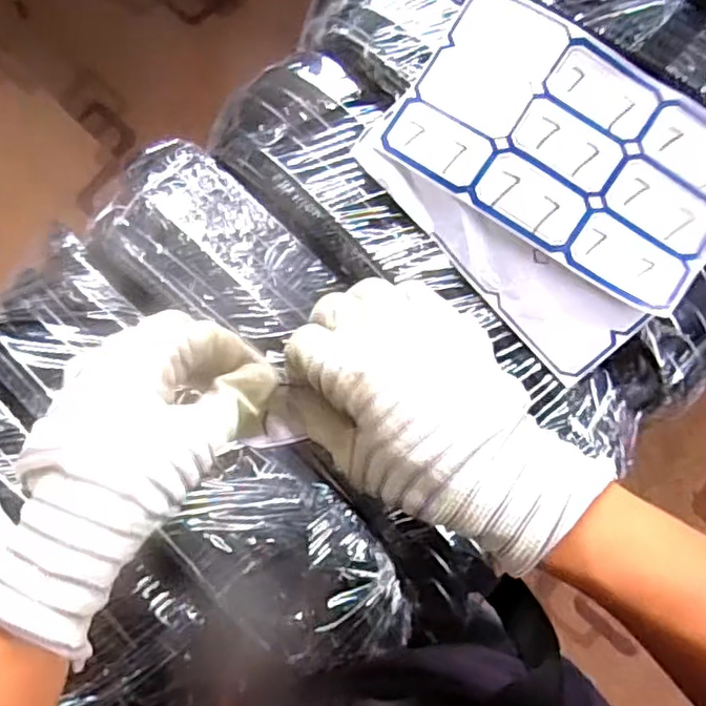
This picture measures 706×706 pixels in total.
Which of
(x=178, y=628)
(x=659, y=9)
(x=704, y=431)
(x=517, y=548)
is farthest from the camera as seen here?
(x=704, y=431)

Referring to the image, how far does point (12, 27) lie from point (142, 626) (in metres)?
1.48

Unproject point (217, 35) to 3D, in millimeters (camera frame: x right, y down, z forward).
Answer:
(-291, -686, 1438)

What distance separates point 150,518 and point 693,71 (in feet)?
1.44

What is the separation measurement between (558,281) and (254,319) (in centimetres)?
18.6

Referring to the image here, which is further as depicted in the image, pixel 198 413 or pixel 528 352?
pixel 528 352

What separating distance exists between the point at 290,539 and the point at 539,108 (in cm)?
29.1

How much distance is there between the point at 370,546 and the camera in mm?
413

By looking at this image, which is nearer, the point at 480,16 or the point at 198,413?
the point at 198,413

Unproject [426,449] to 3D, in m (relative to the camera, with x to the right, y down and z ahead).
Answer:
(0.027, 0.035, 0.253)

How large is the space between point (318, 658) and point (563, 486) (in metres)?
0.20

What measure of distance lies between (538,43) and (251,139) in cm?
18.9

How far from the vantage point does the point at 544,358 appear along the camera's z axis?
416 mm

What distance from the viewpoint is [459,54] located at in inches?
16.36

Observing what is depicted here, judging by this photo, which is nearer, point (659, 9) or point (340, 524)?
point (340, 524)

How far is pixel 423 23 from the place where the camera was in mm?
433

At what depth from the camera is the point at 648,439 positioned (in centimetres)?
132.4

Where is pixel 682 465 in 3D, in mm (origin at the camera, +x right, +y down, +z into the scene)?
(626, 213, 1316)

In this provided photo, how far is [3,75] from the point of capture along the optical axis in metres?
1.41

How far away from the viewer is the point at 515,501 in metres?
0.26

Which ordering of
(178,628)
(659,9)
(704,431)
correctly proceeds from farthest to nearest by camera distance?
(704,431) → (659,9) → (178,628)

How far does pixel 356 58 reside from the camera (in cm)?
44.3

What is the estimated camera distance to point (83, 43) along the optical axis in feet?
4.70
